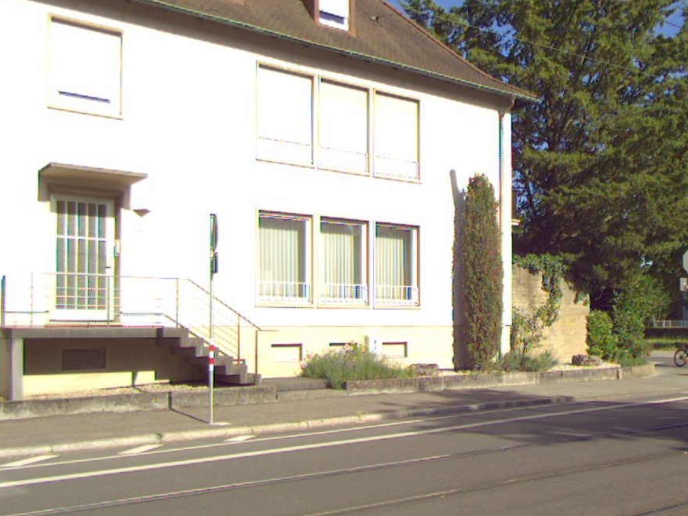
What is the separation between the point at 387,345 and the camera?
19237mm

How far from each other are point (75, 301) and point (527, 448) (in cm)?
993

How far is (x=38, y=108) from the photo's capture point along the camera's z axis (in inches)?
593

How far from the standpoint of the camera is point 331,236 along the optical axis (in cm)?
1899

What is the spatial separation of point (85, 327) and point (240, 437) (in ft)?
14.6

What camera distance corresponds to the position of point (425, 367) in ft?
59.5

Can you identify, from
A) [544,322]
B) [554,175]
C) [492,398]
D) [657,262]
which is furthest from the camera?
[657,262]

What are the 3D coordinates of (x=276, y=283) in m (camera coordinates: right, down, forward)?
(-1.54, 0.56, 18.02)

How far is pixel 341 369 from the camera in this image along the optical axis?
637 inches

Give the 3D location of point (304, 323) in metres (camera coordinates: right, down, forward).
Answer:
(-0.88, 1.46, 17.77)

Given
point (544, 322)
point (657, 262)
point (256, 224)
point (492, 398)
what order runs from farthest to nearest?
1. point (657, 262)
2. point (544, 322)
3. point (256, 224)
4. point (492, 398)

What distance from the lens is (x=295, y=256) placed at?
60.3 feet

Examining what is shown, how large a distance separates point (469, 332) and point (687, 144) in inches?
359

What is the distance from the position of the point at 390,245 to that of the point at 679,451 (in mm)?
12307

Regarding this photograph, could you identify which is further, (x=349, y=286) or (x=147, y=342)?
(x=349, y=286)

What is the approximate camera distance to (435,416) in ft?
40.8

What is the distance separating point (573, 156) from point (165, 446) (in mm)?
17101

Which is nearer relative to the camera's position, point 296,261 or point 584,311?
point 296,261

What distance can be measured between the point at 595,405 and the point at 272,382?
20.8 feet

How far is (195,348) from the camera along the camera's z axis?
14.9 metres

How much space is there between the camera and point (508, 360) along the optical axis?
65.1ft

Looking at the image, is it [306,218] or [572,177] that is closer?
[306,218]

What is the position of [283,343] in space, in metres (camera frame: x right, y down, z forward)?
(-1.33, 1.88, 17.68)
